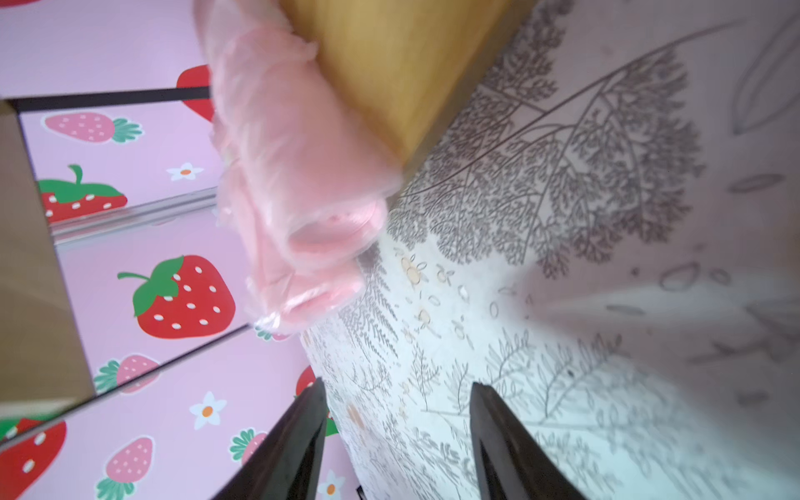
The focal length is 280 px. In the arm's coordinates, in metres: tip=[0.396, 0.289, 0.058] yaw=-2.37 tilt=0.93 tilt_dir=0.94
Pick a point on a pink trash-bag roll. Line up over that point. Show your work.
Pink trash-bag roll: at (321, 171)
Spot straight below the gripper: (494, 326)
Error right in the image ≈ -0.059 m
Error up in the image ≈ 0.057 m
Image right, in the arm's axes = (cos(yaw), sin(yaw)) = (cos(-2.37), sin(-2.37)) = (-0.717, -0.697)
Image up, in the arm's axes = (-sin(yaw), cos(yaw)) = (0.697, -0.717)
Move = error right × image right + error up × image up = -0.059 × (-0.717, -0.697) + 0.057 × (0.697, -0.717) = (0.082, 0.000) m
Target = tip + move = (0.396, 0.289) + (0.082, 0.000) = (0.478, 0.289) m
Distance to move = √(0.082² + 0.000²) = 0.082 m
Lined up to begin with (within 0.02 m)? 0.082 ≥ 0.02, so no
